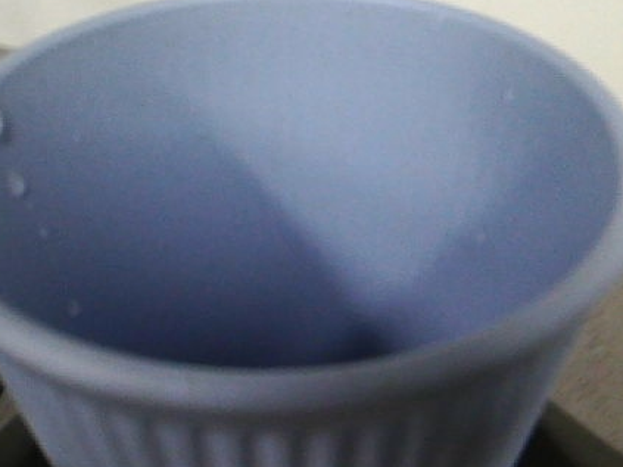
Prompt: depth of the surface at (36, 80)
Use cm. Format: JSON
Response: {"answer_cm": 10.7}

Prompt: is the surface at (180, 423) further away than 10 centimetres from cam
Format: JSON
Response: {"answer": false}

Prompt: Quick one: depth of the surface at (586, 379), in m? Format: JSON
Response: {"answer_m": 0.305}

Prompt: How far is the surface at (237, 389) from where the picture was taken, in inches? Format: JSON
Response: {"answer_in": 2.5}

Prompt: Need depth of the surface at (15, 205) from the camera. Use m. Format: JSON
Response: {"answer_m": 0.104}

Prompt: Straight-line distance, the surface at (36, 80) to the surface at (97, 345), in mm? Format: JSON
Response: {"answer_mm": 44}

